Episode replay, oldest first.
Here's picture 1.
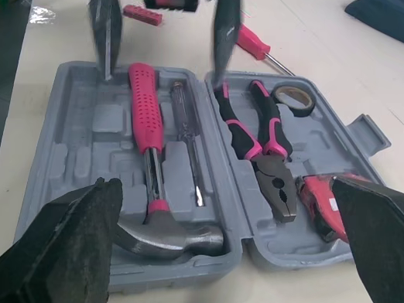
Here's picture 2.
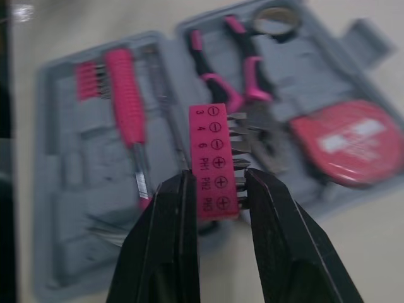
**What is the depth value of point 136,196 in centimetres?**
I'd estimate 16.1 cm.

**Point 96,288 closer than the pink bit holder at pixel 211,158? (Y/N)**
N

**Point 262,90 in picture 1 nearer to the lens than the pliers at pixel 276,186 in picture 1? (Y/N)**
N

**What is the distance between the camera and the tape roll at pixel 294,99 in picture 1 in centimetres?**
Close to 30.9 cm.

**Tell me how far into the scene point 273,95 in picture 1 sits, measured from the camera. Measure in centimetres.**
It's roughly 30.2 cm from the lens.

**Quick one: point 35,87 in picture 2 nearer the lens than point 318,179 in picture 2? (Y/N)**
N

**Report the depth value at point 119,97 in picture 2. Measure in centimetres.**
Estimated at 19.4 cm.

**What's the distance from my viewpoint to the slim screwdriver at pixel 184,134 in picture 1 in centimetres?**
Looks like 23.9 cm.

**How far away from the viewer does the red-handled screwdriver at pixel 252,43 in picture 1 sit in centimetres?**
37.4 cm or so.

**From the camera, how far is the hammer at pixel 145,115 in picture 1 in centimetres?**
Roughly 23.3 cm from the viewpoint.

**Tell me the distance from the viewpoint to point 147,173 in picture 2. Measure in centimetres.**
16.8 cm or so.

